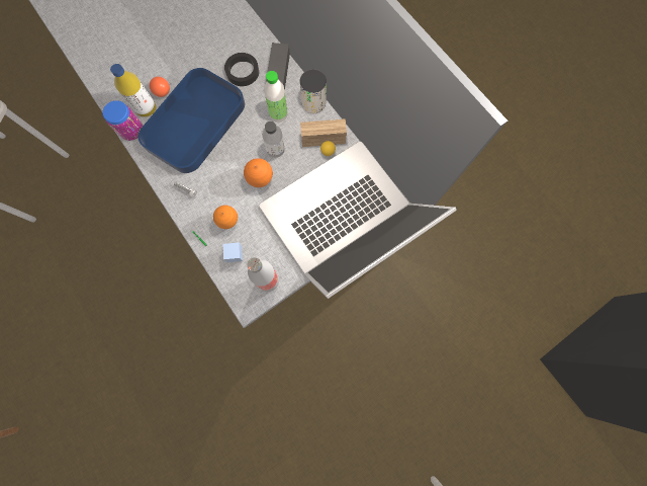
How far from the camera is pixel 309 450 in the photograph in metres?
1.769

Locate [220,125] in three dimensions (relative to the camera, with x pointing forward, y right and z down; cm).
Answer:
(115.3, -30.4, -34.9)

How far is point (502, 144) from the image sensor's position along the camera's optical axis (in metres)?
2.152

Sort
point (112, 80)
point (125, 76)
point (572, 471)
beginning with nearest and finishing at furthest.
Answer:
1. point (125, 76)
2. point (112, 80)
3. point (572, 471)

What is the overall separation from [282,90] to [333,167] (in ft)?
0.810

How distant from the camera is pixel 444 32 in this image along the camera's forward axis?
2.326 m

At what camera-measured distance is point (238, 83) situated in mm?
1177

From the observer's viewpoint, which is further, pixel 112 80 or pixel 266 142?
pixel 112 80

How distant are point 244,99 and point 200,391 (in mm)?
1346

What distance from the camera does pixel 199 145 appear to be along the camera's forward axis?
3.729 ft

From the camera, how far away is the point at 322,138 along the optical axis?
1.102 metres

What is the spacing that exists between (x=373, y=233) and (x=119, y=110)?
2.496ft

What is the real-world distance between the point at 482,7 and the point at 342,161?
1965mm

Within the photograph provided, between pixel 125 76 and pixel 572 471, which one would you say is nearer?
pixel 125 76

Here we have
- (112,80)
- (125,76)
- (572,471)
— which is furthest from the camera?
(572,471)

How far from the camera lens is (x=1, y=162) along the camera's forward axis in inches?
82.35

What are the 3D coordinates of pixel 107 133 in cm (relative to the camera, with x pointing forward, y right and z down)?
(214.1, -118.9, -60.4)

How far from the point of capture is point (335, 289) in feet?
2.750

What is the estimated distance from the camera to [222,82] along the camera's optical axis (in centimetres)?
116.5

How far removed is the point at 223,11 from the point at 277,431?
66.98 inches

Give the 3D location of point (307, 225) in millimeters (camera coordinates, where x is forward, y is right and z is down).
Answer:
(1072, -43, -49)

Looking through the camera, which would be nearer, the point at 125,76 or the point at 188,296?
the point at 125,76

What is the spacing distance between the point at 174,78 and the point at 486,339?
1.738 m
